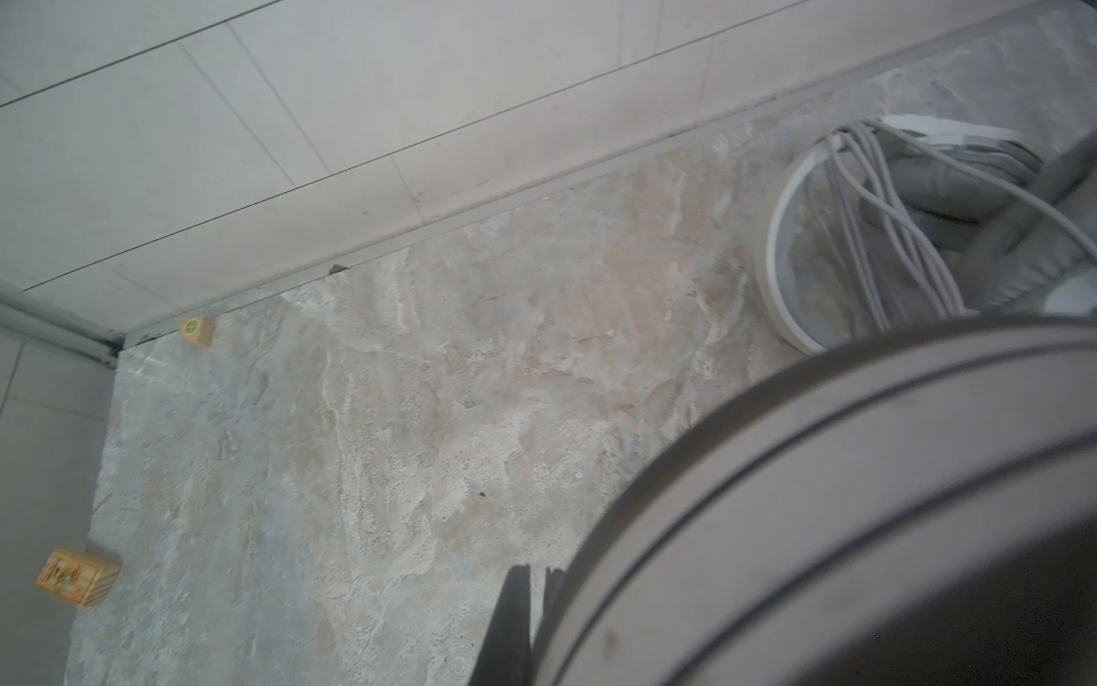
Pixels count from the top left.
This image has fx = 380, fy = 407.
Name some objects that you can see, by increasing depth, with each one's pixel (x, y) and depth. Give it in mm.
1. white cable: [945, 281]; 247 mm
2. white cable: [921, 260]; 255 mm
3. small yellow block: [199, 330]; 405 mm

